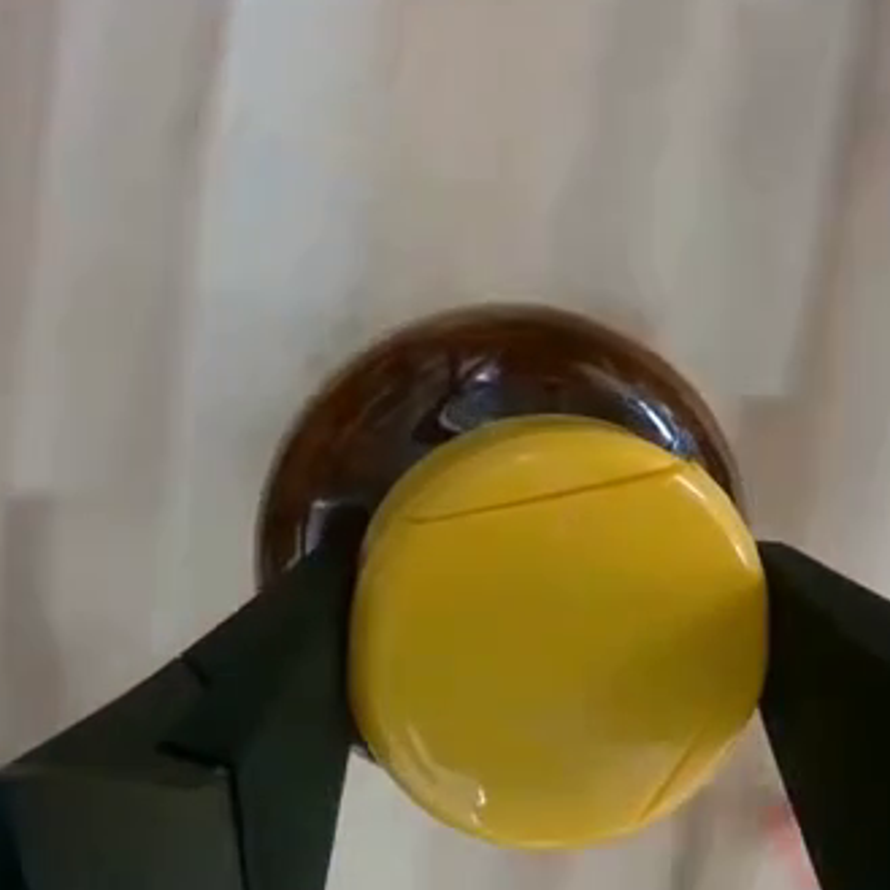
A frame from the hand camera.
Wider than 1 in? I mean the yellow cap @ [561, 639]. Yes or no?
Yes.
